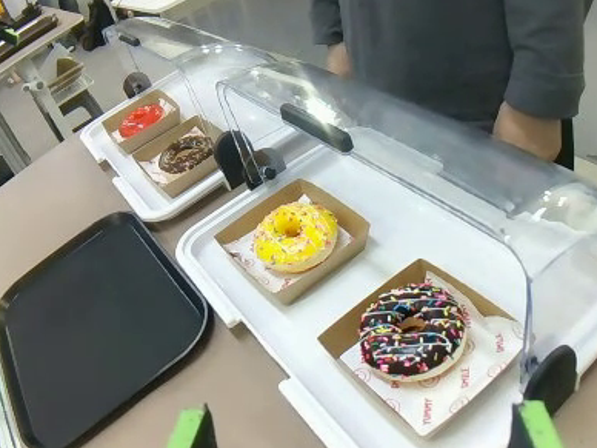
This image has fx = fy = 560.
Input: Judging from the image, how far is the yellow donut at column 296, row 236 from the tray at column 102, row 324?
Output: About 0.266 m apart.
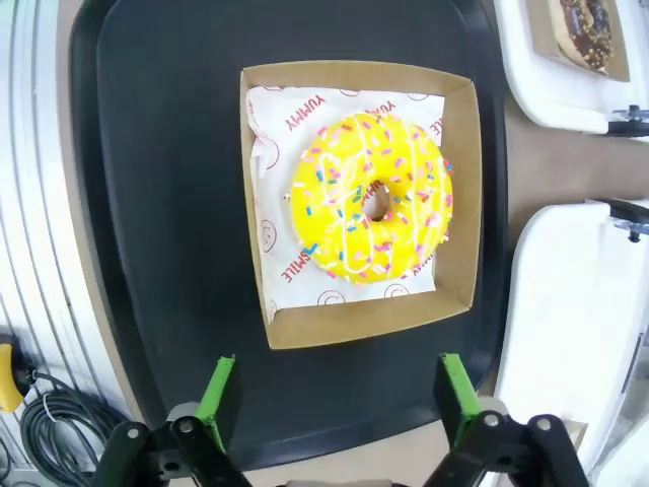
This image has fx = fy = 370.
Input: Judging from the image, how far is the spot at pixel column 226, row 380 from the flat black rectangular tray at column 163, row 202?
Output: About 0.119 m apart.
